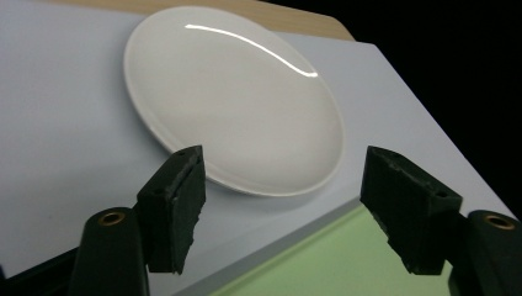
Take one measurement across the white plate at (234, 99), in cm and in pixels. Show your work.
True size ≈ 19.9 cm
Edge pixels: (133, 30), (332, 169)
Size in pixels = √((332 - 133)² + (169 - 30)²) = 243 px
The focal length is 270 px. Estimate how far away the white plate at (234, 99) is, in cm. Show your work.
Distance from the camera = focal length × true size / size in pixels = 270 × 19.9 / 243 = 22.1 cm
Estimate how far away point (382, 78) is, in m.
0.436
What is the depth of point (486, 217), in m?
0.065
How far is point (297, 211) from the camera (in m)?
0.212
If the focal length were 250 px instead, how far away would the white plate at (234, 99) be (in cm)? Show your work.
Distance from the camera = focal length × true size / size in pixels = 250 × 19.9 / 243 = 20.5 cm
